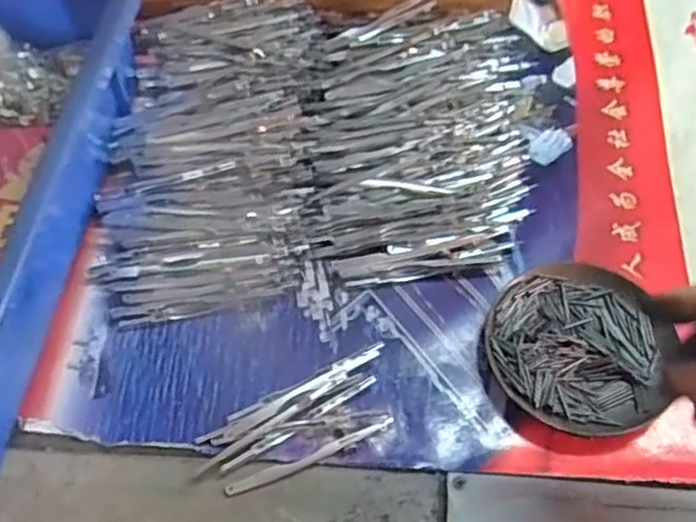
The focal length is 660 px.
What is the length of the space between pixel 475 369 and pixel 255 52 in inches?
10.94

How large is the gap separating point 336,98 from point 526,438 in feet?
0.92

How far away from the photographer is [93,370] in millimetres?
407

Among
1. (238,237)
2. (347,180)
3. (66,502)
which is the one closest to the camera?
(66,502)

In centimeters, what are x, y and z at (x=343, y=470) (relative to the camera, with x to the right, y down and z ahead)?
(-0.2, 12.3, 36.8)

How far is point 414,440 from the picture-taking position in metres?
0.38

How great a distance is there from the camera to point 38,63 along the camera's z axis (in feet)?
1.73

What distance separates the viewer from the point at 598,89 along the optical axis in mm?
550

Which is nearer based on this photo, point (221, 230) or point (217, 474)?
point (217, 474)

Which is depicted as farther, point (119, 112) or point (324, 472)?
point (119, 112)

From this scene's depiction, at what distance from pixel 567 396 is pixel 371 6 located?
0.37 meters

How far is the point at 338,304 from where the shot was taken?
0.43m

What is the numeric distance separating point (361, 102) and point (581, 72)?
0.618ft

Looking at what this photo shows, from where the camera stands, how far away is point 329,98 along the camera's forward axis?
0.51m

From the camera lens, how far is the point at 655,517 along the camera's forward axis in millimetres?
339

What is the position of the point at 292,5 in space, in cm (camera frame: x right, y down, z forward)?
(-4.2, -19.0, 55.9)

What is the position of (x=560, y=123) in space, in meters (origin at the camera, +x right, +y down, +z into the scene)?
(0.163, -0.099, 0.528)

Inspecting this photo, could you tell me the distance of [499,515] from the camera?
341mm

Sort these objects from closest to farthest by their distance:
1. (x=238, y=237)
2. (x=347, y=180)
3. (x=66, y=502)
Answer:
(x=66, y=502), (x=238, y=237), (x=347, y=180)

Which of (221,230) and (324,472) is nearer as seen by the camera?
(324,472)

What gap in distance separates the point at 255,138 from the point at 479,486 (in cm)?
27.2

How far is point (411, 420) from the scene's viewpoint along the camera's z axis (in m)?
0.38

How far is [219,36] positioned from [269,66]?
0.173 ft
